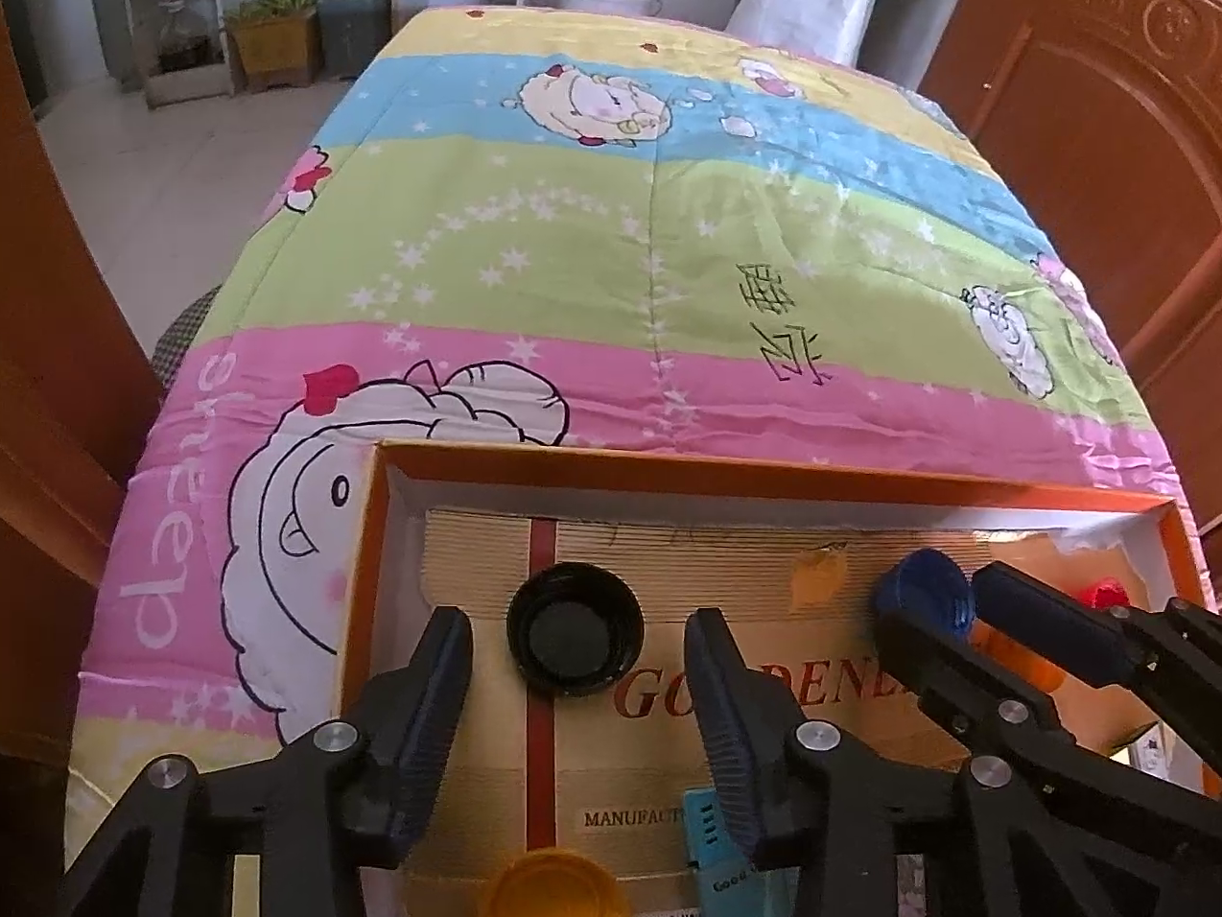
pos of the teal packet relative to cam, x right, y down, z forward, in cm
(3.2, 9.0, 9.7)

